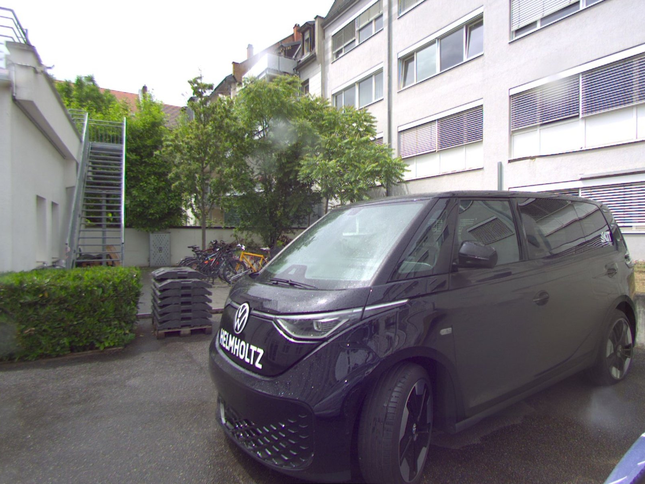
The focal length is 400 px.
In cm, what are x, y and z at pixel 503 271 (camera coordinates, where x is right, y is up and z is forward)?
(130, -20, 284)

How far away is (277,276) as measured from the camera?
3218 millimetres

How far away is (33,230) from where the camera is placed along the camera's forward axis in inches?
315

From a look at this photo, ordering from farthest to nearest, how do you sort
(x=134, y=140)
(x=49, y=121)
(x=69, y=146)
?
(x=134, y=140)
(x=69, y=146)
(x=49, y=121)

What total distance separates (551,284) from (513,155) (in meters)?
10.6

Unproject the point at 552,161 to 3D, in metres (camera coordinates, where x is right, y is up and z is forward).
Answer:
(6.74, 2.28, 11.50)

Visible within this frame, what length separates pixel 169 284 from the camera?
6.06 metres

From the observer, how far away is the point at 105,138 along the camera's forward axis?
17.4m

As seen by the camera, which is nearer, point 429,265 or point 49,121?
point 429,265

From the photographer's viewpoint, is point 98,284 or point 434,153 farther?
point 434,153

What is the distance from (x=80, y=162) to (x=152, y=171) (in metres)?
5.31

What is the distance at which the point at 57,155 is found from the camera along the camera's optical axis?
1052 cm

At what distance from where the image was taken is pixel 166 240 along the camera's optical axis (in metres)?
17.6

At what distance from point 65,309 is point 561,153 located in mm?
12239

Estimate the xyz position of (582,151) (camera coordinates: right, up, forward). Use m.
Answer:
(7.15, 2.38, 10.79)

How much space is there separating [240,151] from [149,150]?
5406 mm

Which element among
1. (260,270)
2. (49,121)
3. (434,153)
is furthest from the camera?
(434,153)

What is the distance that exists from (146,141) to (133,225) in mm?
3500

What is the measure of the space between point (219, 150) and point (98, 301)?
11.6 meters

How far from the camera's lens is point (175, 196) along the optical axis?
1808 centimetres

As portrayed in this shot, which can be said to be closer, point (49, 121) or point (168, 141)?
point (49, 121)

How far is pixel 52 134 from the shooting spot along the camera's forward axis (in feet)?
29.3

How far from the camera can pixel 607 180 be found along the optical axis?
10.3 metres
